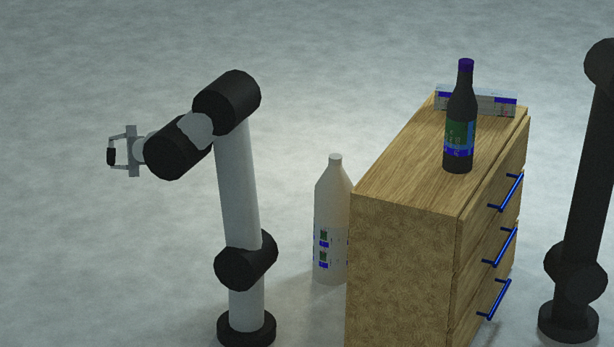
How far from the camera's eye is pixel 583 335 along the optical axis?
269.6 centimetres

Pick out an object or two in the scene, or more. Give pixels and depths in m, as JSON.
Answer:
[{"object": "box", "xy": [485, 100], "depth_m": 2.725}, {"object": "plug", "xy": [111, 153], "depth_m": 2.645}]

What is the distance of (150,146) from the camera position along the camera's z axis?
2436 mm

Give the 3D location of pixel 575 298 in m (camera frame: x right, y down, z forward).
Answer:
(0.561, 0.262, 2.655)

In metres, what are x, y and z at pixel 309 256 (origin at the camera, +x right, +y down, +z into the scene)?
(0.006, 0.195, 2.988)

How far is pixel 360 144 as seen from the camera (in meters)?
3.486

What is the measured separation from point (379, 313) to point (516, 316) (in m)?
0.405

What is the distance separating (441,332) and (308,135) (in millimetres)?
1137

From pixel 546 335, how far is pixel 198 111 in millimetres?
905

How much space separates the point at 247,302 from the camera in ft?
8.619

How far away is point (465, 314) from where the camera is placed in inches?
101.65

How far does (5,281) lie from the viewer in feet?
9.426

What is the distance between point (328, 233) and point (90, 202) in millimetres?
699

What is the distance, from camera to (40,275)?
114.01 inches

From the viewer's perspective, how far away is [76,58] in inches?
155.53

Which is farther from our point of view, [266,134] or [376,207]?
[266,134]

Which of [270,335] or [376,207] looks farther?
[270,335]

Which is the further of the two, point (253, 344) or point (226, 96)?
point (253, 344)
